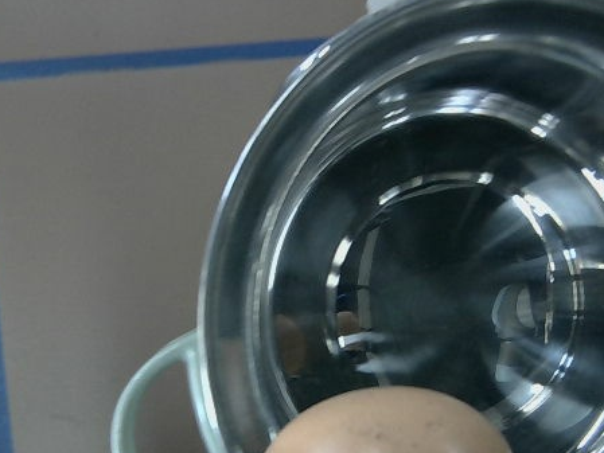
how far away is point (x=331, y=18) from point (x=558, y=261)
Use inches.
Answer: 7.2 inches
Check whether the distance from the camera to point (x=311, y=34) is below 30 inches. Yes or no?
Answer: Yes
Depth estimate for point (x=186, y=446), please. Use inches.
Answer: 13.2 inches
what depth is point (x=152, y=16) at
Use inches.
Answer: 13.7 inches
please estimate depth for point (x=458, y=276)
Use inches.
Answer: 12.4 inches
